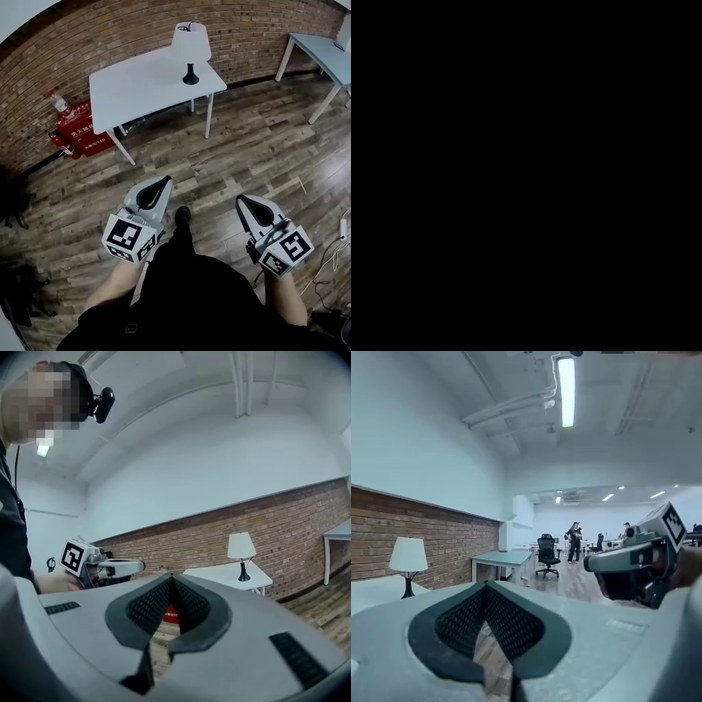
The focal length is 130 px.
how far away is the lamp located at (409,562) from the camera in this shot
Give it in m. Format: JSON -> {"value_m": 0.49}
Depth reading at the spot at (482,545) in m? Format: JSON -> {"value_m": 2.38}
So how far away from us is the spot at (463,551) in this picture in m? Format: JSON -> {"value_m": 1.80}
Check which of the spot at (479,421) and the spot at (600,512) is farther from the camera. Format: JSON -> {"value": "spot at (600,512)"}
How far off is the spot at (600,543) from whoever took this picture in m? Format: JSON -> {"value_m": 6.45}
